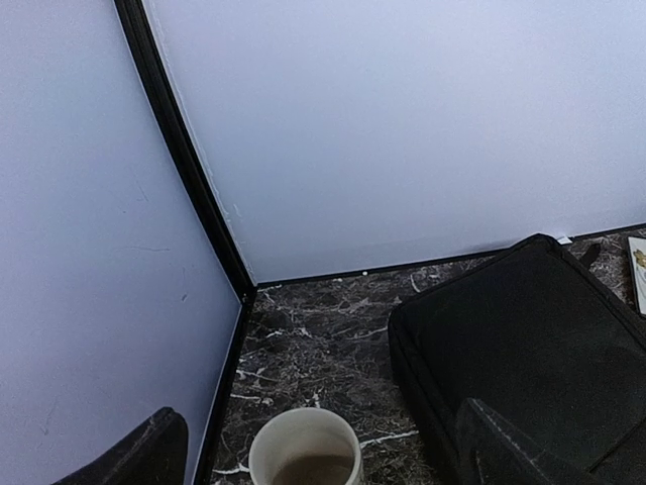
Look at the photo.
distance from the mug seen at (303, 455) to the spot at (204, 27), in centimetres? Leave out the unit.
53.9
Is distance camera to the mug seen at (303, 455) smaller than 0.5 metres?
yes
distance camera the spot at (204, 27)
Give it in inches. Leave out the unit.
15.9
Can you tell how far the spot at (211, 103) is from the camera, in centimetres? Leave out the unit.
47.3
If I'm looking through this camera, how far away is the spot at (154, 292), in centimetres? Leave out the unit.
42.4
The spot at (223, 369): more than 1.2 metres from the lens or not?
no
